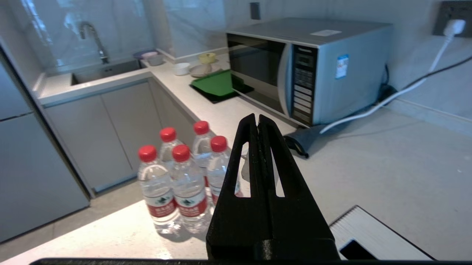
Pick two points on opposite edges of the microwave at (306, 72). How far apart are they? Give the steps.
Real size ≈ 52.8 cm
Edge pixels: (230, 67), (382, 77)
Size in pixels = √((382 − 230)² + (77 − 67)²) = 152 px
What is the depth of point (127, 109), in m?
1.42
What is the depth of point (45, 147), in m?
1.25
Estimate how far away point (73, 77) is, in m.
1.49
